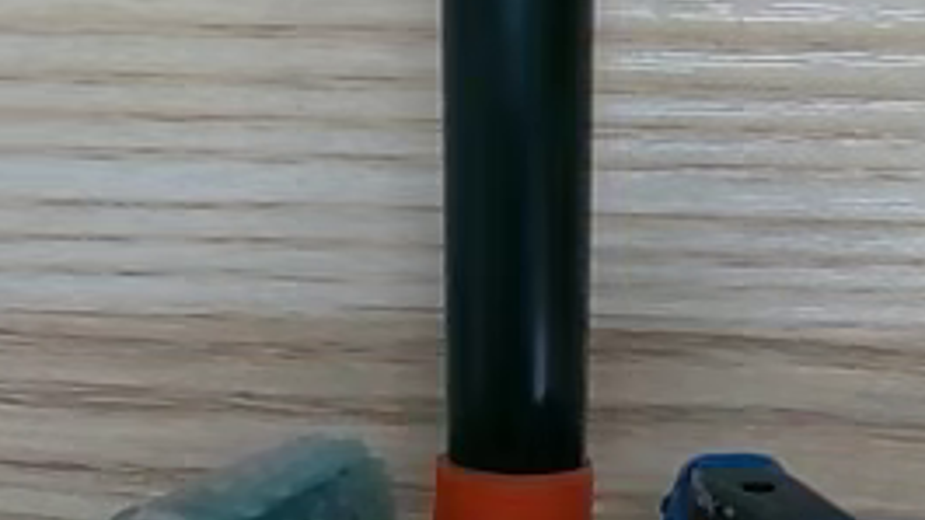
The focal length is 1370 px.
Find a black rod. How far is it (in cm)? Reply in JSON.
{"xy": [518, 116], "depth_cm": 9.4}
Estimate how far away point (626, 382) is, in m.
0.135
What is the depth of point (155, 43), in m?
0.124
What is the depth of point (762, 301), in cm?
13.2
